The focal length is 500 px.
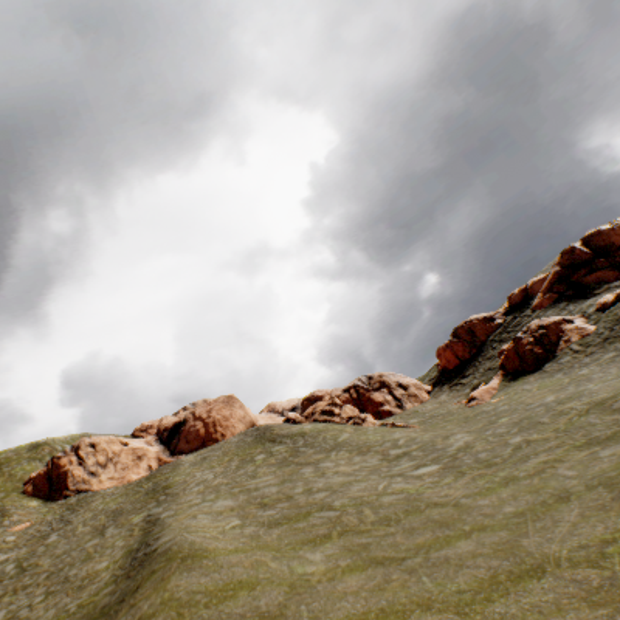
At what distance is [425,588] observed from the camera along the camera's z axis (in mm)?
11958

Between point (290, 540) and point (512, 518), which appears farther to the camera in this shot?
point (290, 540)

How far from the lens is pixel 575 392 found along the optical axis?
2666 cm

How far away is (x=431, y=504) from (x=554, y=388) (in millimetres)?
15889

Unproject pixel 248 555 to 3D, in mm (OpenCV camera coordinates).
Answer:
(-2116, 8191, 16031)

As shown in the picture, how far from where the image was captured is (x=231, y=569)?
1488 cm

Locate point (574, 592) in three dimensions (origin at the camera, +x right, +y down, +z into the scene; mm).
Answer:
(5050, 5572, 10309)

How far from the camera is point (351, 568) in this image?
14045 millimetres

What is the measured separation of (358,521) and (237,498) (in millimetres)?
9162

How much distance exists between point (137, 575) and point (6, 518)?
29991 mm

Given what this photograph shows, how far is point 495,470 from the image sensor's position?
20131mm

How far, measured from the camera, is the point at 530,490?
16698mm

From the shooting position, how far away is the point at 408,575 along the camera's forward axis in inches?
505

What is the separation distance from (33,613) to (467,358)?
4261cm

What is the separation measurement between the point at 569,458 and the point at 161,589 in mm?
14322

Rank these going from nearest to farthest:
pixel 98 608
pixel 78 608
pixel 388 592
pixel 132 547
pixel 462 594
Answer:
1. pixel 462 594
2. pixel 388 592
3. pixel 98 608
4. pixel 78 608
5. pixel 132 547

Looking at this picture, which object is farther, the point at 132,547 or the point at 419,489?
the point at 132,547

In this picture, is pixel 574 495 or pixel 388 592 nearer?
pixel 388 592

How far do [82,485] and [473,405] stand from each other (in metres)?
35.1

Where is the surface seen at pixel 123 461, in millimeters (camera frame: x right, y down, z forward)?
(-18904, 15308, 47134)

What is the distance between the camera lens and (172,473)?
37875mm

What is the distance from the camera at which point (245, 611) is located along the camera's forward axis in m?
12.3

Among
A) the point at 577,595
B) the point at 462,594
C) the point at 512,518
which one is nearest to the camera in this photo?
the point at 577,595
